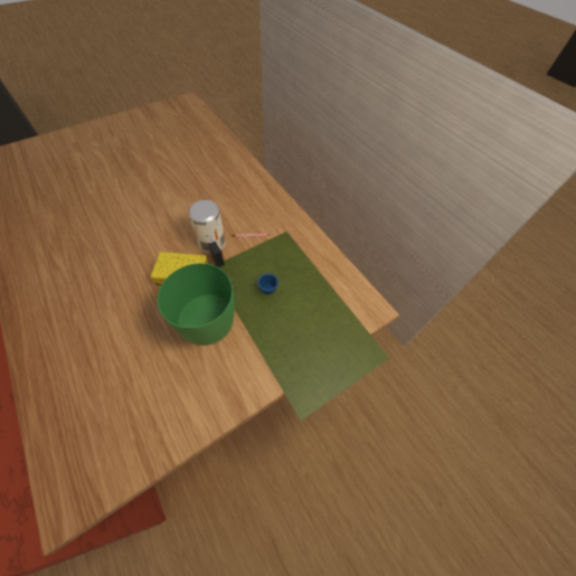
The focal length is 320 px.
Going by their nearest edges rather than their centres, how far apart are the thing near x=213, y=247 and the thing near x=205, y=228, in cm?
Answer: 0.9 centimeters
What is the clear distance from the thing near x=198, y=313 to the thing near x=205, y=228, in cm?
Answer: 10.7 centimeters
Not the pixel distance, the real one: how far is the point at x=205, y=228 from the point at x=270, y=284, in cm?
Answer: 19.1 centimeters
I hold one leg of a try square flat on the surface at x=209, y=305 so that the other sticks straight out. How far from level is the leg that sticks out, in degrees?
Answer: 90°
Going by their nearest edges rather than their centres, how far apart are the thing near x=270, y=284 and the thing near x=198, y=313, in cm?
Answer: 6.6 centimeters
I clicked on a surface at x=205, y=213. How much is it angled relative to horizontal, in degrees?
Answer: 1°
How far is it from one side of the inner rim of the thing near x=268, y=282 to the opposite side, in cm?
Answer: 3.8 centimeters
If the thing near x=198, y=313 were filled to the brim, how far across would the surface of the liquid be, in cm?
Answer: 13.4 centimeters
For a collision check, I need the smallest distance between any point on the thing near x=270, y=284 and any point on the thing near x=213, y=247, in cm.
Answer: 10.2 centimeters
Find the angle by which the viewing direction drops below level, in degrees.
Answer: 60°
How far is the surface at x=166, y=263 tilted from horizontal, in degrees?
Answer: 0°
